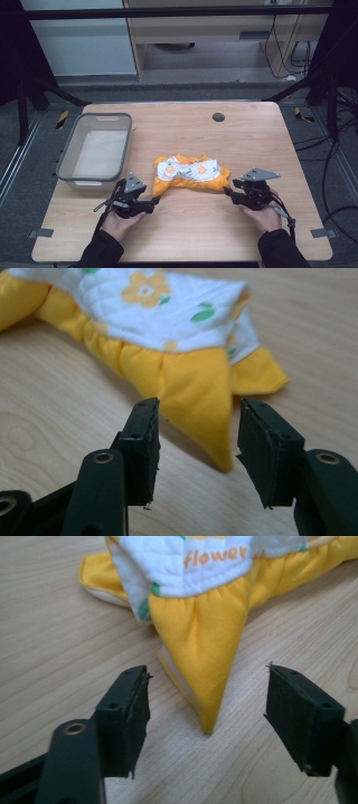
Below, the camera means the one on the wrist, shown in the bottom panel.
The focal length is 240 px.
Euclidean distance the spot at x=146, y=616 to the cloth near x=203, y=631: 4.1 centimeters.
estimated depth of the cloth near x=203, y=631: 11.6 centimeters.
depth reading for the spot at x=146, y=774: 11.9 centimeters.
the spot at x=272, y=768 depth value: 12.2 centimeters.
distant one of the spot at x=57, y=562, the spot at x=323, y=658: The spot at x=57, y=562.
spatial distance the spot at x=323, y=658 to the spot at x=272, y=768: 8.4 centimeters.
